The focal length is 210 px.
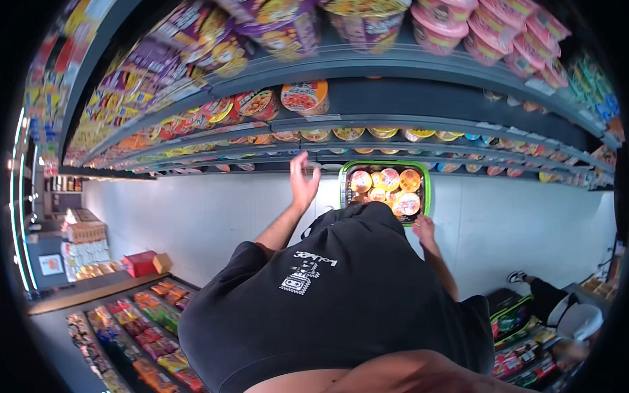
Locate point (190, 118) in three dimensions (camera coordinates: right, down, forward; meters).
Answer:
(-0.455, -0.284, 0.612)

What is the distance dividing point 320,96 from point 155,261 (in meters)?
2.84

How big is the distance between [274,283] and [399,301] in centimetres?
16.5

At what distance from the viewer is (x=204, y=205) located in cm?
195.7

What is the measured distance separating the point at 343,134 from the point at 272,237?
0.49m

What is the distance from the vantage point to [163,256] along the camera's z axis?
7.073ft

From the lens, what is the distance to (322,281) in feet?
0.83

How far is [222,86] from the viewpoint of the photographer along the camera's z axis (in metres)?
0.36

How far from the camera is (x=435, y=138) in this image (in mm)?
734

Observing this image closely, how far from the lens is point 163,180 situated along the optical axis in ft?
7.36

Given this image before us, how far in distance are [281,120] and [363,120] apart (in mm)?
272

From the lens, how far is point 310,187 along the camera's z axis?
58.7 centimetres

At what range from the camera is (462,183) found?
52.16 inches

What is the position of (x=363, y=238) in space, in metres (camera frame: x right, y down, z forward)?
(0.092, 0.080, 0.377)

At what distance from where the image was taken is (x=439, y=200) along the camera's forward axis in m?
1.42

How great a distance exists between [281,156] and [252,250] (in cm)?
95.1

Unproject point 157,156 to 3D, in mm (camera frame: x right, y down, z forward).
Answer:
(-1107, -273, 1110)
